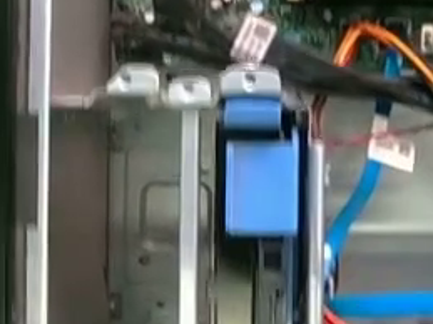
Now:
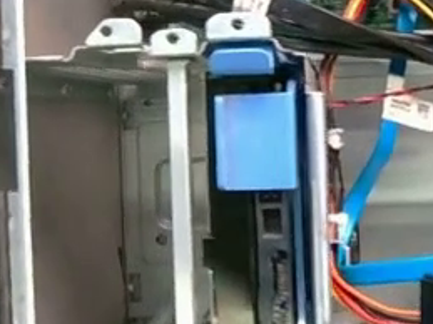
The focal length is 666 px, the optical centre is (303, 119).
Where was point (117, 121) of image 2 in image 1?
[107, 143]
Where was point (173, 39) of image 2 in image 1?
[188, 89]
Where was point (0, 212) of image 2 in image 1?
[19, 247]
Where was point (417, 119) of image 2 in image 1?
[398, 158]
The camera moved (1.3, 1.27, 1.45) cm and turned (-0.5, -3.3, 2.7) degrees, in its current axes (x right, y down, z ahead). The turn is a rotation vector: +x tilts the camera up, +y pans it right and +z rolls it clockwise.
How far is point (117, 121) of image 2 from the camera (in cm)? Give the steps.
In image 1: (107, 143)
Lens distortion: small
With the camera's turn undone = (107, 143) rotated by (0.5, 3.3, -2.7) degrees = (149, 145)
Shift in x = 149 - 117 = 32 px
Pixels from centre = 149 - 303 = -154 px
Depth = (focal length * move right - pixels from centre * move ahead) / shift = (666 * 1.3 - (-154) * 1.45) / 32 = (865.8 - (-223.3)) / 32 = 1089.1 / 32 = 34.0 cm
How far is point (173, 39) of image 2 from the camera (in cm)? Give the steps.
In image 1: (188, 89)
Lens distortion: small
With the camera's turn undone = (188, 89) rotated by (0.5, 3.3, -2.7) degrees = (226, 88)
Shift in x = 226 - 173 = 53 px
Pixels from centre = 226 - 303 = -77 px
Depth = (focal length * move right - pixels from centre * move ahead) / shift = (666 * 1.3 - (-77) * 1.45) / 53 = (865.8 - (-111.65)) / 53 = 977.45 / 53 = 18.4 cm
